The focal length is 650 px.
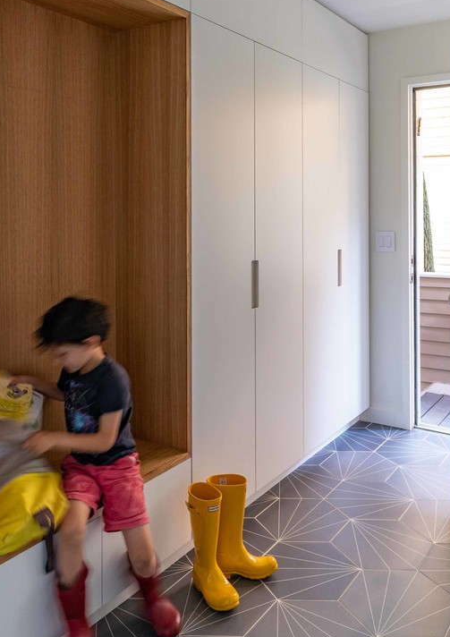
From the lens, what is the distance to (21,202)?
2205 mm

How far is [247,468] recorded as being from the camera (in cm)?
292

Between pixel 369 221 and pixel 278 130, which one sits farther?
pixel 369 221

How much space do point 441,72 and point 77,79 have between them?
233 cm

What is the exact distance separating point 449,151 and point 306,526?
393cm

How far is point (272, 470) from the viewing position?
123 inches

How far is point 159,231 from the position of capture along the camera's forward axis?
2495 millimetres

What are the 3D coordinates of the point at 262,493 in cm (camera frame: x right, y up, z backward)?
(18, -83, -313)

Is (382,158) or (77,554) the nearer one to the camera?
(77,554)

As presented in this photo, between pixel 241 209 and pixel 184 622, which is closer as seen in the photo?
pixel 184 622

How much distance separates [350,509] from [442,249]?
3263 mm

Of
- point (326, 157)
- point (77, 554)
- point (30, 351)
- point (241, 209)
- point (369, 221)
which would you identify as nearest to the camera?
point (77, 554)

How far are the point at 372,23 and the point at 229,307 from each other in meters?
2.19

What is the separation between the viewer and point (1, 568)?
1.78m

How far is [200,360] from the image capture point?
256 cm

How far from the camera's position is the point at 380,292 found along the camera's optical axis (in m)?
4.11

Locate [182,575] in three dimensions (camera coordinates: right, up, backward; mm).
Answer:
(-155, -952, -2456)

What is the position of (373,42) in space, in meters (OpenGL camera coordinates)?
(0.93, 1.73, -3.96)

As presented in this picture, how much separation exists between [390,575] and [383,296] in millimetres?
2025

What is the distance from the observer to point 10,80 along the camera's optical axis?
2.13 metres

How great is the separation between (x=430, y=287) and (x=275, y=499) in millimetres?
2888

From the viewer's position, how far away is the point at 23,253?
7.33 feet

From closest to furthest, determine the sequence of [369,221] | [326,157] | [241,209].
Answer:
[241,209] < [326,157] < [369,221]
